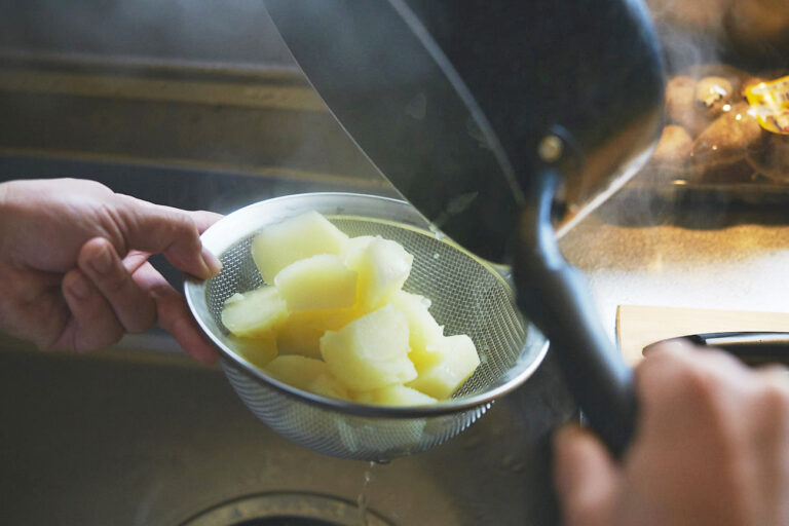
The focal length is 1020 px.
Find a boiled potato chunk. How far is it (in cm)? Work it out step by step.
Position in the image: (370, 350)
Edge pixels: (326, 362), (407, 341)
Size in the image = √((407 − 326)² + (362 − 341)²) = 84 px
Physical size ≈ 4.2 cm
Depth = focal length × physical size ÷ size in the image = 1020 × 4.2 ÷ 84 = 51.0 cm
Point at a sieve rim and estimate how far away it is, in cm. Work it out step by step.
Position in the image: (326, 402)
Edge pixels: (202, 238), (520, 383)
Size in the image = √((520 − 202)² + (383 − 238)²) = 349 px
Physical size ≈ 16.7 cm
Depth = focal length × physical size ÷ size in the image = 1020 × 16.7 ÷ 349 = 48.8 cm
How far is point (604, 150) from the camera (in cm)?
42.9
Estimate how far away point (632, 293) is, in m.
0.68
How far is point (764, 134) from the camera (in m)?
0.70
